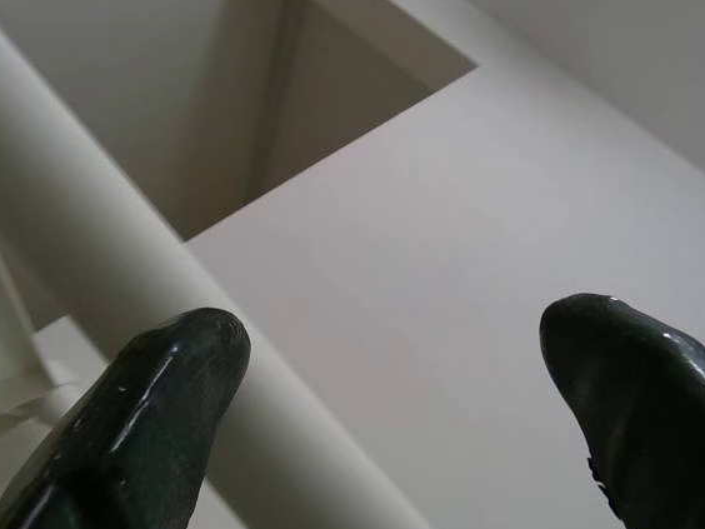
Q: Pixel <120, 430> and pixel <661, 367>: distance, in inches? Leave out the unit.
A: 2.8
Q: Ranking pixel <506, 236> and pixel <163, 328> by distance from the camera, which comes out farther?
A: pixel <506, 236>
Q: What's the distance from my viewpoint to pixel <610, 404>, in inches? Leave out the unit.
A: 3.1
Q: Compute the depth of pixel <680, 353> in camera coordinates. (Unit: inches) Leave out the unit.
A: 2.7
Q: Where along the depth axis is pixel <120, 430>, counting from the camera, in inches? Leave out the unit.
A: 2.4
Q: How far away does pixel <661, 367> sit from the point where this was shot, in inches? Leave out the unit.
A: 2.7
Q: In this photo, does pixel <566, 339> lie less than 2.3 in from the point the shot was taken from?
A: no
